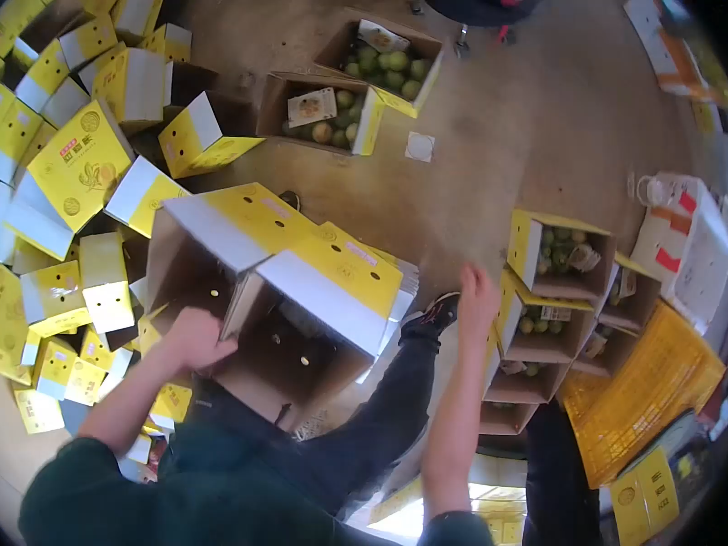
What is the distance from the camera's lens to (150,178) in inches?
20.82

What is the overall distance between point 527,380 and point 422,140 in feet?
3.020

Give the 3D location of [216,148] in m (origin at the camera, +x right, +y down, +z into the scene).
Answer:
(-0.449, -0.386, 0.710)

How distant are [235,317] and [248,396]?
19.3 cm

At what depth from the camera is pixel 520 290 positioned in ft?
2.354

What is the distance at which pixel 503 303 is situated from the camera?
32.52 inches

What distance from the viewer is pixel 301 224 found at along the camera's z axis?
0.499 m

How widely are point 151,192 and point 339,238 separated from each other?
546 millimetres

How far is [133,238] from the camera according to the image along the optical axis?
2.443ft

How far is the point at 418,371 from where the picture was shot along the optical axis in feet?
2.430

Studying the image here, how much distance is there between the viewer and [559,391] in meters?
0.882

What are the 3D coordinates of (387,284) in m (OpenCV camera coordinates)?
(0.040, 0.019, 0.477)

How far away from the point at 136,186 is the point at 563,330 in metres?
1.336

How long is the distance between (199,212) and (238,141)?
21.04 inches

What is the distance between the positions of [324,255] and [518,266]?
61.1 centimetres

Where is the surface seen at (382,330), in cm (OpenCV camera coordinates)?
(2.4, 7.5, 36.1)

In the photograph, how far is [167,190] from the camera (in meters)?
0.597

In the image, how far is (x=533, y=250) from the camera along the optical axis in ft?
2.091
